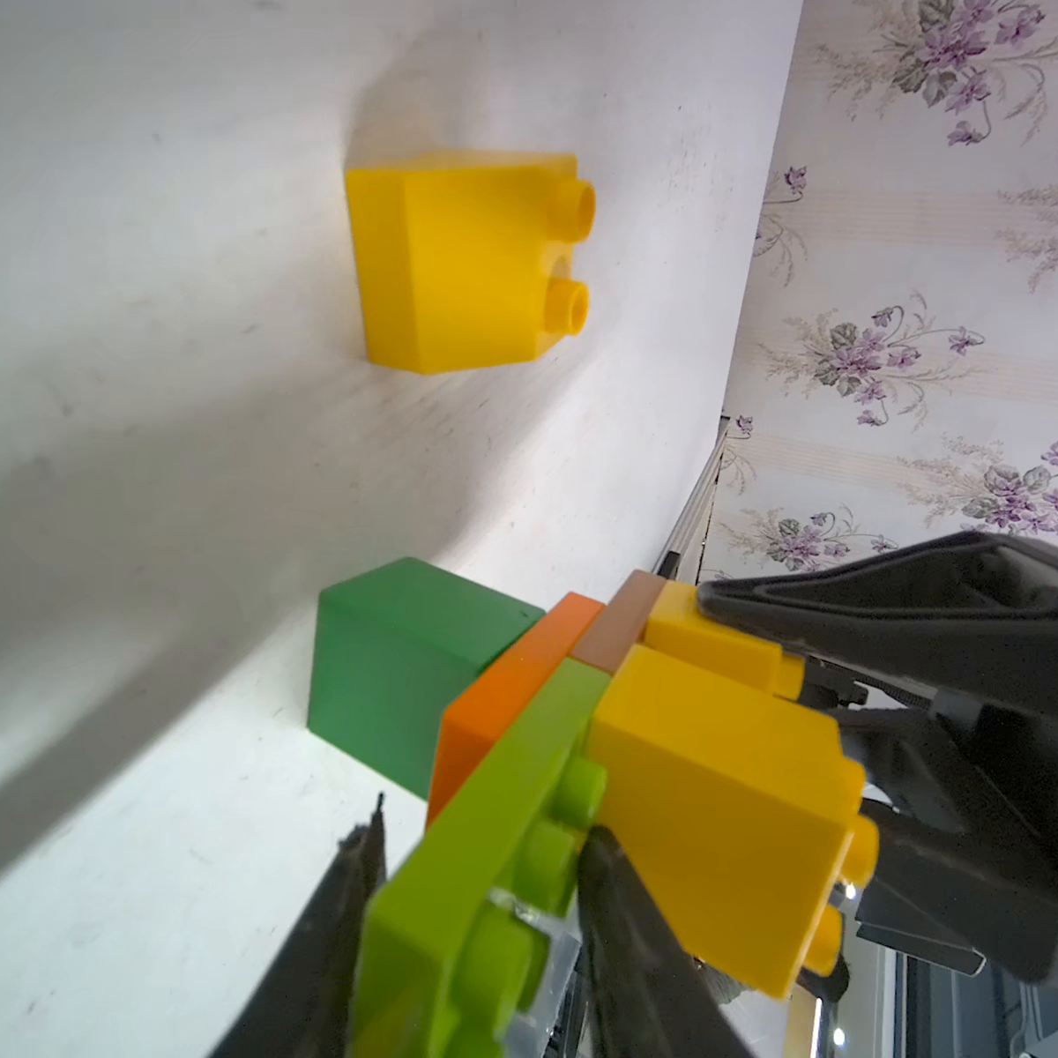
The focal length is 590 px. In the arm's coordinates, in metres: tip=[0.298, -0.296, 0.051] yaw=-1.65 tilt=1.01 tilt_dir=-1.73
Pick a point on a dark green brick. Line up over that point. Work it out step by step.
Dark green brick: at (394, 670)
Going straight down, the gripper lands at: (267, 721)
Error right in the picture ≈ 0.019 m
Error up in the picture ≈ 0.006 m
Picture right, in the arm's axes = (cos(yaw), sin(yaw)) = (cos(-1.65), sin(-1.65)) = (-0.079, -0.997)
Picture up, in the arm's axes = (-sin(yaw), cos(yaw)) = (0.997, -0.079)
Move = error right * picture right + error up * picture up = 0.019 * (-0.079, -0.997) + 0.006 * (0.997, -0.079) = (0.004, -0.019) m
Target = tip + move = (0.298, -0.296) + (0.004, -0.019) = (0.302, -0.315) m
Distance to move = sqrt(0.004^2 + (-0.019)^2) = 0.019 m
Lined up before moving (within 0.02 m)? 0.019 < 0.02, so yes
